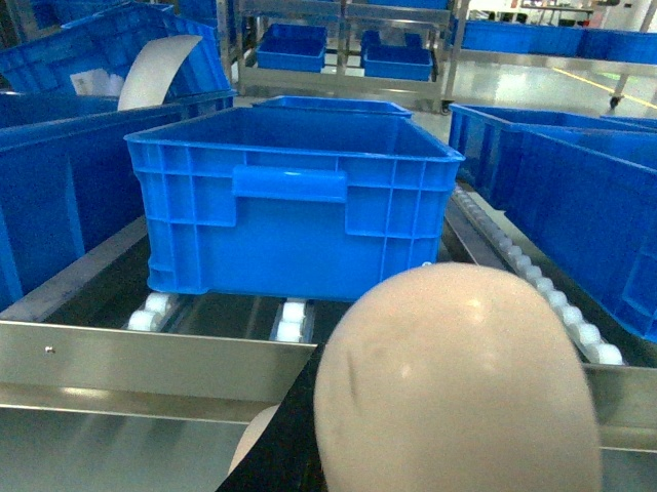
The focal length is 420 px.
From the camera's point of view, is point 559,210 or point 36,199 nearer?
point 36,199

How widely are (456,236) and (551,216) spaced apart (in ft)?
0.466

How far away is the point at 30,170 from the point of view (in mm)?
389

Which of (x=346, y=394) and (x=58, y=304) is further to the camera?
(x=58, y=304)

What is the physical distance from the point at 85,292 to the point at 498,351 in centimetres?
44.9

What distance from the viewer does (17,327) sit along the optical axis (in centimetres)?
34.6

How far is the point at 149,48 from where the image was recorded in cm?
70.7

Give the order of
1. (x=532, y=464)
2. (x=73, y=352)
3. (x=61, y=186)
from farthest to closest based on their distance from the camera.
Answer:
(x=61, y=186)
(x=73, y=352)
(x=532, y=464)

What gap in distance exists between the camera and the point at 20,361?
1.195 ft

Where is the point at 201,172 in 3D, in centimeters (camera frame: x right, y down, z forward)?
(-12.6, -7.9, 38.3)

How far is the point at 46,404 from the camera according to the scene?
38.4 cm

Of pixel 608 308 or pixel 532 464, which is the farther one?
pixel 608 308

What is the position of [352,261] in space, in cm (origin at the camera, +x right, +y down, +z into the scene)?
(1.5, 0.4, 42.5)

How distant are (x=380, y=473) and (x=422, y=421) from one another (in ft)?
0.035

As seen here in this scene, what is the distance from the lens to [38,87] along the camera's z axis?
2.512 ft

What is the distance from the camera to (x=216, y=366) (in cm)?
35.9

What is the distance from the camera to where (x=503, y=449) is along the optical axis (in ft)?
0.211

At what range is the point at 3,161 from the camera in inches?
14.10

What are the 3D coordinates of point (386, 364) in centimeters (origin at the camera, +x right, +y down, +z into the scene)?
(0.9, 1.9, 7.4)

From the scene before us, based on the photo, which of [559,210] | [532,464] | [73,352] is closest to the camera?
[532,464]

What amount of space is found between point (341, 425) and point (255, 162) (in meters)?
0.337

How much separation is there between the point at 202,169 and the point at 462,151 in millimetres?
831

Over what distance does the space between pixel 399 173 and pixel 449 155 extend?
0.059m
